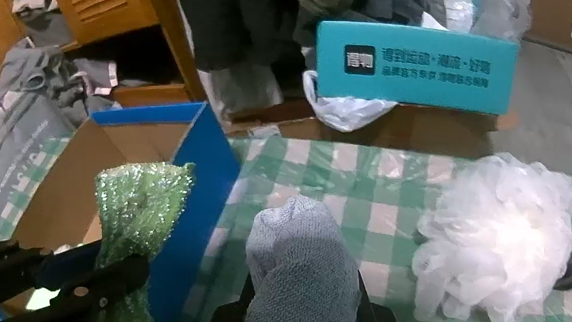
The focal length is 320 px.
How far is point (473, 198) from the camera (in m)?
0.216
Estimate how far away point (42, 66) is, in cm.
67.3
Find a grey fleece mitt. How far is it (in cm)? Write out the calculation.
Pixel: (304, 272)
Edges: (255, 291), (359, 291)
Size in pixels = 359 - 255 = 104 px
Physical size ≈ 3.1 cm
Depth = focal length × physical size / size in pixels = 320 × 3.1 / 104 = 9.5 cm
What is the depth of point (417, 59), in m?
0.463
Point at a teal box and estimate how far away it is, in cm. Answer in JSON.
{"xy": [411, 65], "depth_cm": 47.1}
